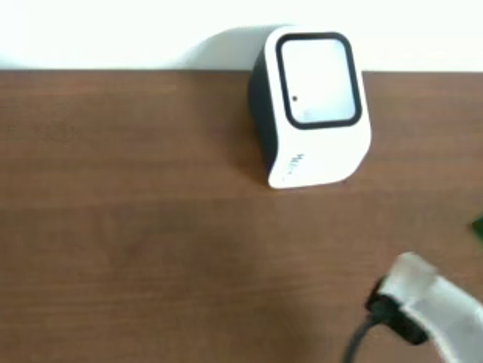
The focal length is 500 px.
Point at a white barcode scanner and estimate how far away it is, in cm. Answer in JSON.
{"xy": [307, 104], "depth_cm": 44.1}
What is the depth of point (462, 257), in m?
0.49
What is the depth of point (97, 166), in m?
0.46
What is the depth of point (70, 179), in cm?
45.4
